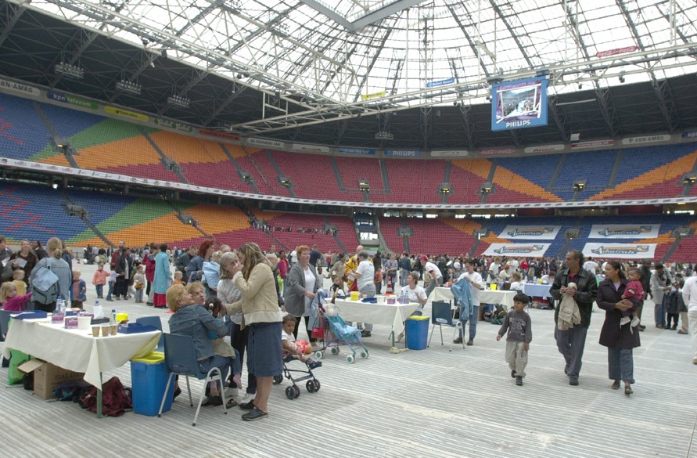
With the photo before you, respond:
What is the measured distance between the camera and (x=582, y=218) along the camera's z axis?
42.5 metres

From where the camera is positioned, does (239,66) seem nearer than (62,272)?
No

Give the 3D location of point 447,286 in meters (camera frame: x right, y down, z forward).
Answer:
(2.63, 1.53, 12.60)

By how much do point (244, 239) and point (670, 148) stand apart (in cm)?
3631

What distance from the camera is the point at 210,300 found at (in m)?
5.61

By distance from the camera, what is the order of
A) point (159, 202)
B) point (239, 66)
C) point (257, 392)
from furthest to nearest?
point (159, 202) → point (239, 66) → point (257, 392)

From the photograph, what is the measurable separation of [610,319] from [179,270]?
11.1 meters

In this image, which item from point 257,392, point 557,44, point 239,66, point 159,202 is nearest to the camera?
point 257,392

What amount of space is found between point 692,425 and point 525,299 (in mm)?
2325

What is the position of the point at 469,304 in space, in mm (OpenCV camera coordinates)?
(2450, 1533, 9627)

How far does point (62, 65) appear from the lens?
27.9 metres

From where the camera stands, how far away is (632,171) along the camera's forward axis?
40076 mm

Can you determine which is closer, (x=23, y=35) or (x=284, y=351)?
(x=284, y=351)

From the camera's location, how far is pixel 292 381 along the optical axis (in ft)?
19.2

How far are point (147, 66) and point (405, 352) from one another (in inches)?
1101

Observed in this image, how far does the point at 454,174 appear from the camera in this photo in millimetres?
47156

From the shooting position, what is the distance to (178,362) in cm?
495

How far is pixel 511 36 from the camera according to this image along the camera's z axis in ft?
97.4

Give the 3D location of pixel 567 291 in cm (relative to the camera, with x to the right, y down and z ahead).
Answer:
(303, 86, 659)

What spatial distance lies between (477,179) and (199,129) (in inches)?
1035

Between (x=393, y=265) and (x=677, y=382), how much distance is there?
1655 centimetres

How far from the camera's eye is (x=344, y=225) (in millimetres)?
46655

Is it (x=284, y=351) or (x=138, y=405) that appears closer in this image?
(x=138, y=405)
